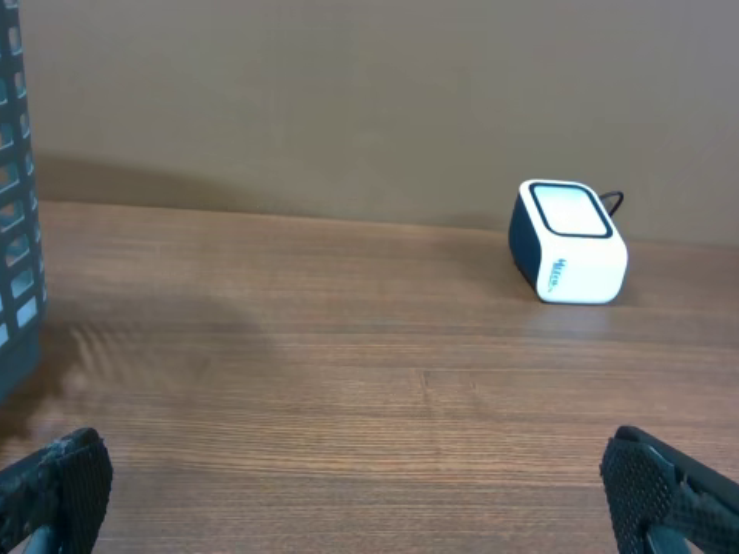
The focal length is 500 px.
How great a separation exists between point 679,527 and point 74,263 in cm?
51.9

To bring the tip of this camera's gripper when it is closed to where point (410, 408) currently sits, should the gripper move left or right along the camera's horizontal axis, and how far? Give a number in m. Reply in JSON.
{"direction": "right", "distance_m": 0.031}

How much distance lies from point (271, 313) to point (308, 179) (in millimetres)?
226

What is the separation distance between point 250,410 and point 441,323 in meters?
0.189

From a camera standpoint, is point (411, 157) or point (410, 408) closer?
point (410, 408)

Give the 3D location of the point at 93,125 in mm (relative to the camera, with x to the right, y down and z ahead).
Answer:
(-314, -172, 557)

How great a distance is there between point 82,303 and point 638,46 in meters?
0.614

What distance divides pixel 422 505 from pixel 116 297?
312 mm

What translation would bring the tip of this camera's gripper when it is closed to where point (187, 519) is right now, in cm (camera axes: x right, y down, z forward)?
(-9.4, 9.5, 16.7)

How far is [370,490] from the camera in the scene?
0.955ft

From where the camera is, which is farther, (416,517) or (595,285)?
(595,285)

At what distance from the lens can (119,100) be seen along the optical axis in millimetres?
545

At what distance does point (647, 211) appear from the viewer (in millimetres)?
649

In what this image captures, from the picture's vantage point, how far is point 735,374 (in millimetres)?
428

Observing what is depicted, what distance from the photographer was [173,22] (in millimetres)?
509

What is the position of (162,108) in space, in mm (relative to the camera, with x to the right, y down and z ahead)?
(-232, -189, 553)

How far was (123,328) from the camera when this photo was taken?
0.395 meters

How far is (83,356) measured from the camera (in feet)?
1.191

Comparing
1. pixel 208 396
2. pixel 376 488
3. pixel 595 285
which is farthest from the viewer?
pixel 595 285

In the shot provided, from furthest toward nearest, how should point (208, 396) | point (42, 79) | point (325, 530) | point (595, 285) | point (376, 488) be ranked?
1. point (42, 79)
2. point (595, 285)
3. point (208, 396)
4. point (376, 488)
5. point (325, 530)

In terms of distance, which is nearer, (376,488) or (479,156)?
(376,488)

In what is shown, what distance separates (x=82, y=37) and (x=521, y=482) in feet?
1.905

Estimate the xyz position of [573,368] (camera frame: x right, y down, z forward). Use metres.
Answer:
(0.167, 0.075, 0.412)

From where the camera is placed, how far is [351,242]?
57.4 cm

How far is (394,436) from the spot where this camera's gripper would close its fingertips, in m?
0.245

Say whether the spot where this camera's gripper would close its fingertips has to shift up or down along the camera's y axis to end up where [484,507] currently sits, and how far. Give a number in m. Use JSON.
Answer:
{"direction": "down", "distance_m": 0.100}

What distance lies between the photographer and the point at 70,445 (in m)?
0.083
